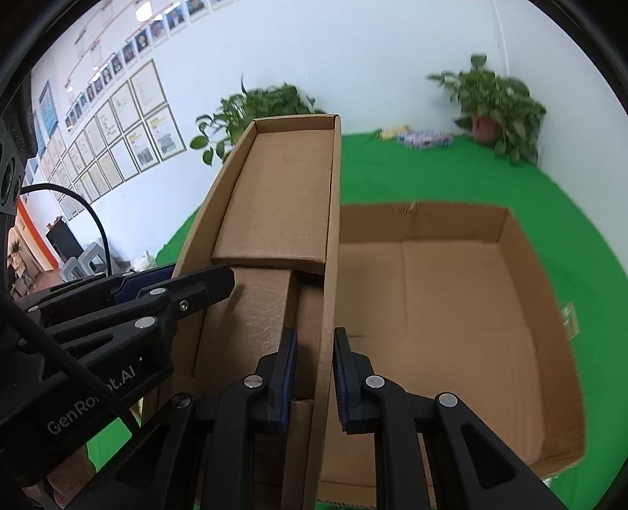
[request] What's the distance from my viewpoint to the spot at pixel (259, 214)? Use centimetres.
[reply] Estimated at 16.2 cm.
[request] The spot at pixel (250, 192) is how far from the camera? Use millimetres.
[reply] It's about 174 mm away.
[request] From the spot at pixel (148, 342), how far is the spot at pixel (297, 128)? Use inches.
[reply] Close to 8.4 in.
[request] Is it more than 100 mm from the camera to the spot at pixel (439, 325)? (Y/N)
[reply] Y
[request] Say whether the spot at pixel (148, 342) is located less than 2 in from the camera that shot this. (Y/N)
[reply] N
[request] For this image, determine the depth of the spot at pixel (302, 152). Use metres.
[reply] Roughly 0.190 m from the viewpoint.
